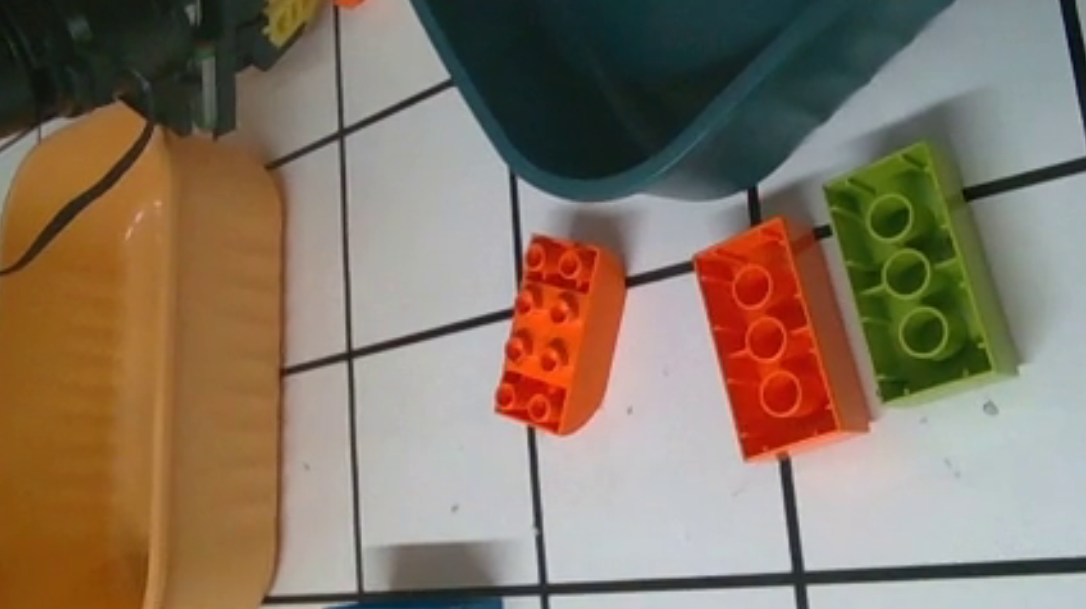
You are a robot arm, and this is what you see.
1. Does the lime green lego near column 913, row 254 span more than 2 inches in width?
no
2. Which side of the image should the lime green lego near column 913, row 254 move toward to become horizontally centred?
left
